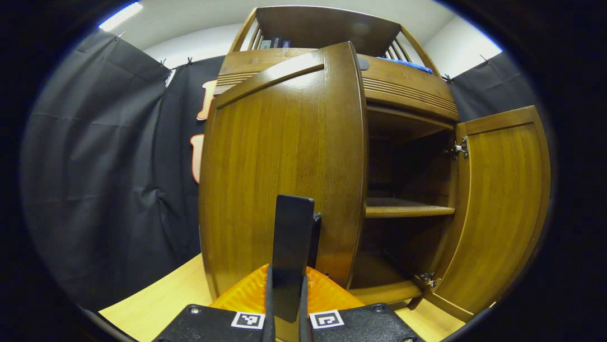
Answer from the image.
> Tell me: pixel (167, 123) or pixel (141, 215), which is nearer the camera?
In the comparison between pixel (167, 123) and pixel (141, 215), the closer to the camera is pixel (141, 215).
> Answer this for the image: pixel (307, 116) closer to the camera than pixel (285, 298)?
Nope
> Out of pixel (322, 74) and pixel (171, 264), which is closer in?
Of pixel (322, 74) and pixel (171, 264), the camera is closer to pixel (322, 74).
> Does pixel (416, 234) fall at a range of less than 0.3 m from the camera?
Nope
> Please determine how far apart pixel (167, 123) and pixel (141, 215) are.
The distance of pixel (167, 123) from pixel (141, 215) is about 0.641 m.
